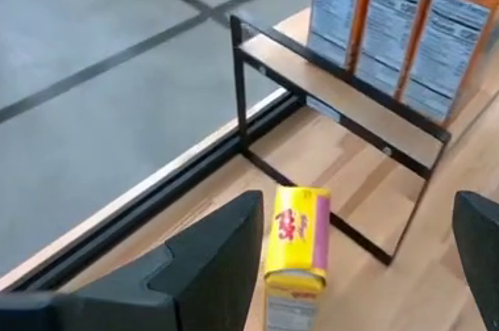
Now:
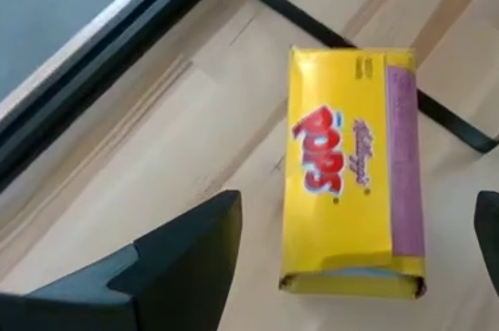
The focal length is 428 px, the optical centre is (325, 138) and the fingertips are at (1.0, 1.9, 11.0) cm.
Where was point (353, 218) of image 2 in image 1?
[296, 250]
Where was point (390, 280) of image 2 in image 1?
[310, 278]
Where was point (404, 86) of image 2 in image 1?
[324, 203]
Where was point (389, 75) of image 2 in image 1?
[318, 198]
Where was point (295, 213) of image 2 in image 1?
[273, 247]
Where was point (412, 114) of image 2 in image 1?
[327, 214]
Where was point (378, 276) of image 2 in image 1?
[305, 276]
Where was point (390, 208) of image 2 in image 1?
[313, 247]
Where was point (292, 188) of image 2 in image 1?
[273, 238]
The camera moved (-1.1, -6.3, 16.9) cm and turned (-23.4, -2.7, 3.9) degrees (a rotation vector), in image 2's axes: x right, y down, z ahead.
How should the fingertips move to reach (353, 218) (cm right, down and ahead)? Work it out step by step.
Same point in image 1: (296, 250)
Lens distortion: small
Corrected for the turn = (296, 250) rotated by (23.4, 2.7, -3.9) degrees = (318, 73)
Shift in y = 73 − 218 = -145 px
Pixels from centre = 73 − 138 = -65 px
Depth = (focal length × move down − pixels from centre × move ahead) ÷ shift = (428 × (-6.3) − (-65) × 16.9) ÷ (-145) = (-2696.4 − (-1098.5)) ÷ (-145) = -1597.9 ÷ (-145) = 11.0 cm
Right of the camera = (x − centre x) × depth ÷ focal length = (353 − 325) × 11.0 ÷ 428 = 0.7 cm
Down from the camera = (y − centre y) × depth ÷ focal length = (218 − 138) × 11.0 ÷ 428 = 2.1 cm
From the fingertips = (right, down, depth) − fingertips = (0.7, 2.1, 11.0) − (1.0, 1.9, 11.0) = (-0.3, 0.2, 0.0) cm
If I closed now, would that point be between the fingertips? yes
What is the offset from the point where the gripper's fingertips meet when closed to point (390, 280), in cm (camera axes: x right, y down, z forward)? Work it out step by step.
Same point in image 1: (310, 278)
Lens distortion: small
Corrected for the turn = (310, 278) rotated by (23.4, 2.7, -3.9) degrees = (334, 98)
Shift in y = 98 − 280 = -182 px
Pixels from centre = 98 − 138 = -40 px
Depth = (focal length × move down − pixels from centre × move ahead) ÷ shift = (428 × (-6.3) − (-40) × 16.9) ÷ (-182) = (-2696.4 − (-676)) ÷ (-182) = -2020.4 ÷ (-182) = 11.1 cm
Right of the camera = (x − centre x) × depth ÷ focal length = (390 − 325) × 11.1 ÷ 428 = 1.7 cm
Down from the camera = (y − centre y) × depth ÷ focal length = (280 − 138) × 11.1 ÷ 428 = 3.7 cm
From the fingertips = (right, down, depth) − fingertips = (1.7, 3.7, 11.1) − (1.0, 1.9, 11.0) = (0.7, 1.8, 0.1) cm
If I closed now, would that point be between the fingertips? maybe
